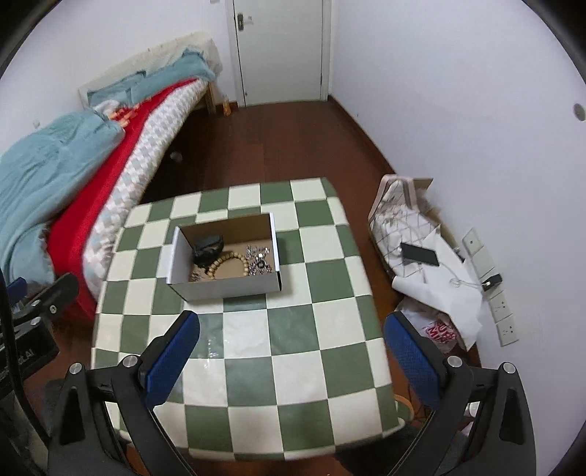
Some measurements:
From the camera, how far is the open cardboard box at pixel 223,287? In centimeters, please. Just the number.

34.5

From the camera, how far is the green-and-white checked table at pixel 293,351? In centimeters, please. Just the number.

32.9

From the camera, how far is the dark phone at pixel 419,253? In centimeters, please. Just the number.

70.5

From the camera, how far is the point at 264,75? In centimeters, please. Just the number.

173.6

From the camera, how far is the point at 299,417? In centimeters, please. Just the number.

26.7

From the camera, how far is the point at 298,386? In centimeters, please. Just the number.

29.6

